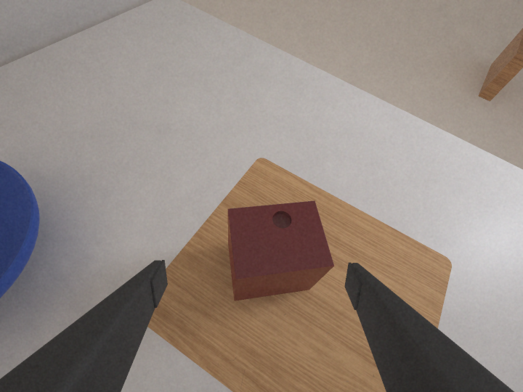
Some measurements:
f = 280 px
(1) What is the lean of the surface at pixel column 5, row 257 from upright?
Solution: around 90°
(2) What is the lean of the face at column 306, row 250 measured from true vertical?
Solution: around 90°
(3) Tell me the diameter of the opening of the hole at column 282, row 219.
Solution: around 16 mm
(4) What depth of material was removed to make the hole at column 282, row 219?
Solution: around 5 mm
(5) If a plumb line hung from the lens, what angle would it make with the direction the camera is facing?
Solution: around 32°
